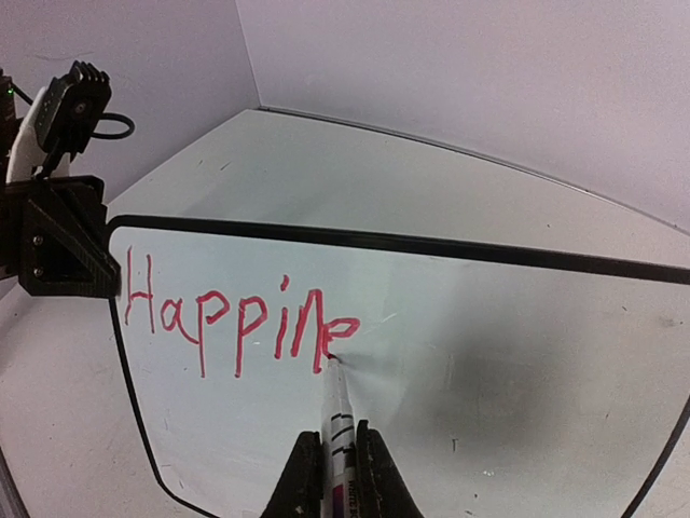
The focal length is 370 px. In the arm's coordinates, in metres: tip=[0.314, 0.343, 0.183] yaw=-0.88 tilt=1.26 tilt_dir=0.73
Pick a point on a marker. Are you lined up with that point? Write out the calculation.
Marker: at (341, 502)
Where the gripper would land if lowered straight down: (374, 514)
Offset right in the picture ≈ 0.002 m
Offset up in the picture ≈ -0.020 m (as if seen from straight overhead; perspective puts the point's pixel above the landing spot)
Picture right, in the arm's axes = (cos(yaw), sin(yaw)) = (cos(-0.88), sin(-0.88)) = (0.637, -0.771)
Picture up, in the arm's axes = (-sin(yaw), cos(yaw)) = (0.771, 0.637)
Move = offset right × picture right + offset up × picture up = 0.002 × (0.637, -0.771) + (-0.020) × (0.771, 0.637) = (-0.014, -0.014) m
Target = tip + move = (0.314, 0.343) + (-0.014, -0.014) = (0.300, 0.329) m
Distance to move = √((-0.014)² + (-0.014)²) = 0.01980 m
Lined up (within 0.02 m)? 0.01980 < 0.02, so yes
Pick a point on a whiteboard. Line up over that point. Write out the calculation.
Whiteboard: at (521, 387)
Where the gripper would land if lowered straight down: (374, 514)
Offset right in the picture ≈ 0.063 m
Offset up in the picture ≈ 0.022 m
Picture right, in the arm's axes = (cos(yaw), sin(yaw)) = (cos(-0.88), sin(-0.88)) = (0.637, -0.771)
Picture up, in the arm's axes = (-sin(yaw), cos(yaw)) = (0.771, 0.637)
Move = offset right × picture right + offset up × picture up = 0.063 × (0.637, -0.771) + 0.022 × (0.771, 0.637) = (0.057, -0.035) m
Target = tip + move = (0.314, 0.343) + (0.057, -0.035) = (0.371, 0.308) m
Distance to move = √(0.057² + (-0.035)²) = 0.067 m
Lined up to begin with (within 0.02 m)? 0.067 ≥ 0.02, so no
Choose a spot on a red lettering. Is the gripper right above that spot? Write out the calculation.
Red lettering: at (243, 331)
Where the gripper would land if lowered straight down: (374, 514)
Offset right in the picture ≈ -0.047 m
Offset up in the picture ≈ 0.059 m
Picture right, in the arm's axes = (cos(yaw), sin(yaw)) = (cos(-0.88), sin(-0.88)) = (0.637, -0.771)
Picture up, in the arm's axes = (-sin(yaw), cos(yaw)) = (0.771, 0.637)
Move = offset right × picture right + offset up × picture up = -0.047 × (0.637, -0.771) + 0.059 × (0.771, 0.637) = (0.016, 0.074) m
Target = tip + move = (0.314, 0.343) + (0.016, 0.074) = (0.330, 0.417) m
Distance to move = √(0.016² + 0.074²) = 0.076 m
Lined up (within 0.02 m)? 0.076 ≥ 0.02, so no
